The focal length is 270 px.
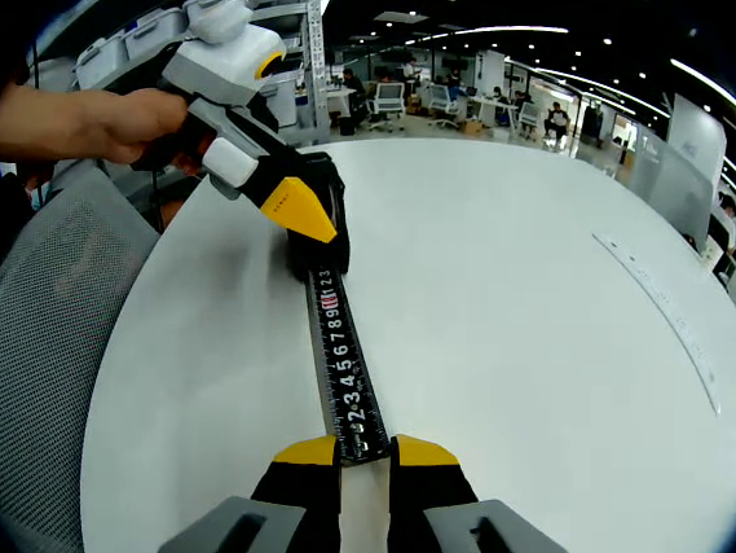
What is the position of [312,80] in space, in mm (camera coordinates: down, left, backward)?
(-690, 190, -768)

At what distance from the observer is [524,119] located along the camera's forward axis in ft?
11.93

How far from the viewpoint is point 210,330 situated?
173mm

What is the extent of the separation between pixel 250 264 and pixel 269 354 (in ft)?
0.34

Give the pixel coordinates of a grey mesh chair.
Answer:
(26, 360)

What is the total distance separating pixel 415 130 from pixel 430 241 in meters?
4.03

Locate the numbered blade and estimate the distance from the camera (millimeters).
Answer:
(338, 360), 136 millimeters

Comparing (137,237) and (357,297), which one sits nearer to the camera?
(357,297)

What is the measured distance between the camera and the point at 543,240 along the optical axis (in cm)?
25.9

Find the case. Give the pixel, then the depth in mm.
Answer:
(330, 254), 196 mm

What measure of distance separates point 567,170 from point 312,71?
0.84 m

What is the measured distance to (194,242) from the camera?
0.27 meters

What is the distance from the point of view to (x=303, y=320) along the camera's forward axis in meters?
0.18

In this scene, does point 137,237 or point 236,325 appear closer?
point 236,325

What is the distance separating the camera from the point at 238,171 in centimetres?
13.9

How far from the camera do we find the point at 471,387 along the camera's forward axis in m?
0.14

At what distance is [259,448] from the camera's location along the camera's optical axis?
0.11m

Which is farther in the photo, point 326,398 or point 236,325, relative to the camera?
point 236,325

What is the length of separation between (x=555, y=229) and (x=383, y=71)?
17.532 ft

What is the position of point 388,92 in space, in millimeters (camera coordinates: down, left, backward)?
(-2481, -275, -3075)
